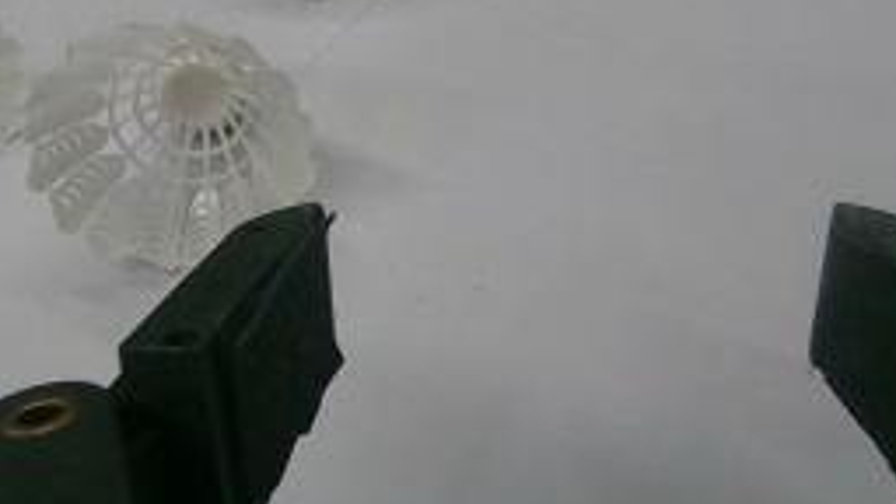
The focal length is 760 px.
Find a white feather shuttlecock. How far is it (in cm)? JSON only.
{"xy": [166, 120], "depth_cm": 18.5}
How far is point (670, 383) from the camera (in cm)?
15.4
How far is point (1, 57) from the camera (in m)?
0.24
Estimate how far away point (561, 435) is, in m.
0.15
